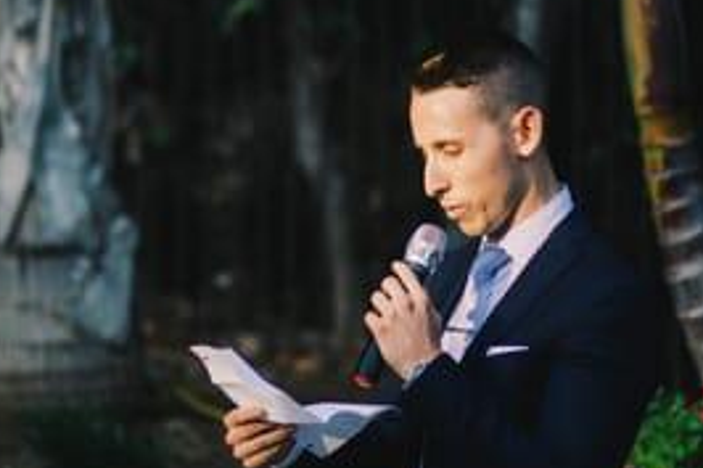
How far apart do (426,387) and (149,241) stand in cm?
981

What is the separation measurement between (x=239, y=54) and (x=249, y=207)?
986 mm

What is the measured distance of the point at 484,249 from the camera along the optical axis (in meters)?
3.66

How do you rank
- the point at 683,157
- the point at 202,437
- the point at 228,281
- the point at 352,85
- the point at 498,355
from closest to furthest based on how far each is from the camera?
the point at 498,355 < the point at 683,157 < the point at 202,437 < the point at 352,85 < the point at 228,281

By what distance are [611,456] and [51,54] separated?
5892 mm

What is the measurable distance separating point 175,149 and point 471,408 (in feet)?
31.3

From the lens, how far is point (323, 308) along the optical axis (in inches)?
512

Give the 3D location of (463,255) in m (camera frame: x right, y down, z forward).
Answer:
(0.20, 0.04, 3.86)

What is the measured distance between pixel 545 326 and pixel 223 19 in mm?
8906

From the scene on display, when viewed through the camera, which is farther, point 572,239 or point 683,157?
point 683,157

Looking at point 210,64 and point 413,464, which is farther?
point 210,64

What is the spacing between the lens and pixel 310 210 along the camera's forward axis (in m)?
13.3

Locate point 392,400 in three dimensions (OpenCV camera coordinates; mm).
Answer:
(72, 292, 3848)

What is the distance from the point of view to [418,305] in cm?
329

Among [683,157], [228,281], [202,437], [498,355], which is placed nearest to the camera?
[498,355]

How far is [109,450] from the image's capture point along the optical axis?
7756 millimetres

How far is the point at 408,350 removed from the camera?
3.27 metres

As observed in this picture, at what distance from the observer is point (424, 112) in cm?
357

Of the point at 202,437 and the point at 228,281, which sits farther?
the point at 228,281

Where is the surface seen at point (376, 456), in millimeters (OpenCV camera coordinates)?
(42, 375, 3712)

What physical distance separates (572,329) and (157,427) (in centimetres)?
551

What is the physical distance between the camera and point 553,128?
1116 cm

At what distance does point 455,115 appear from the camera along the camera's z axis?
3533 millimetres
